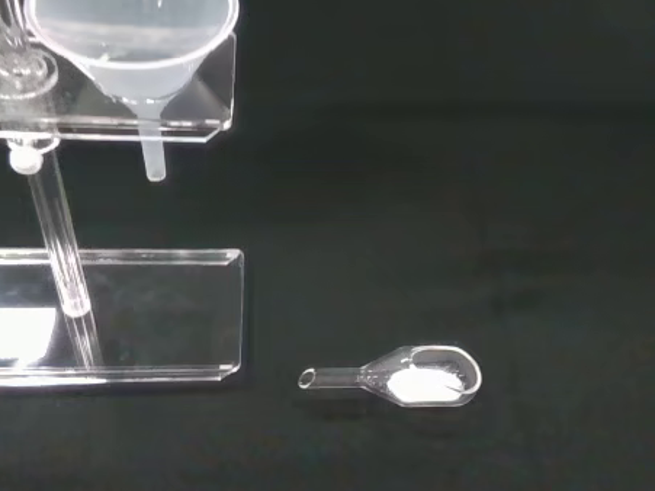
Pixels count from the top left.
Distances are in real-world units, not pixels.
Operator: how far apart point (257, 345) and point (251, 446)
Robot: around 6.9 centimeters
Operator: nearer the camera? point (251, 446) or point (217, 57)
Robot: point (217, 57)
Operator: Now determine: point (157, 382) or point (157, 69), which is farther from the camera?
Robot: point (157, 382)
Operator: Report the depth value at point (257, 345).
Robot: around 54.5 centimeters
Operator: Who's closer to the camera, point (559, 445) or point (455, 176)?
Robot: point (559, 445)
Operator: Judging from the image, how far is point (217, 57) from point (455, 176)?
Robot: around 28.0 centimeters
